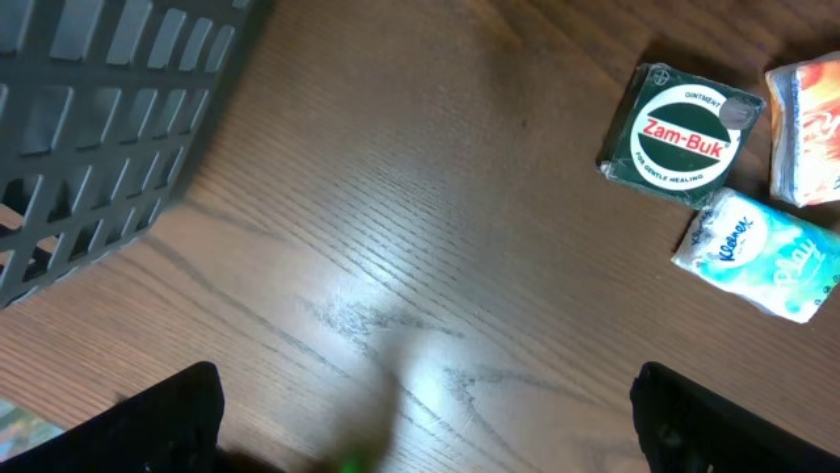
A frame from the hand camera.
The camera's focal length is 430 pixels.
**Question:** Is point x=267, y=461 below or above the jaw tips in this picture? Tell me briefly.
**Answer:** Point x=267, y=461 appears below the jaw tips in the picture.

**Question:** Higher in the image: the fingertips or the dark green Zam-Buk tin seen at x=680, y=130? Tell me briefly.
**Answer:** The dark green Zam-Buk tin seen at x=680, y=130 is higher in the image.

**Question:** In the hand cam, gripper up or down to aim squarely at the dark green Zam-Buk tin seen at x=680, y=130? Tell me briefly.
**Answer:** Should be up.

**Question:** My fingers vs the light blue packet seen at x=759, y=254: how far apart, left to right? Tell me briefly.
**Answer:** 7 in right, more or less.

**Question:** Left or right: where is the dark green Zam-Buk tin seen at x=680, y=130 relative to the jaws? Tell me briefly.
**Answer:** Easy: right.

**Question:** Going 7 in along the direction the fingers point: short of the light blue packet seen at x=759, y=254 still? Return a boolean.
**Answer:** false

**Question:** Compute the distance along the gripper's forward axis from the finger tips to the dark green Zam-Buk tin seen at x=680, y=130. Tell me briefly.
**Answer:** 6 in ahead.

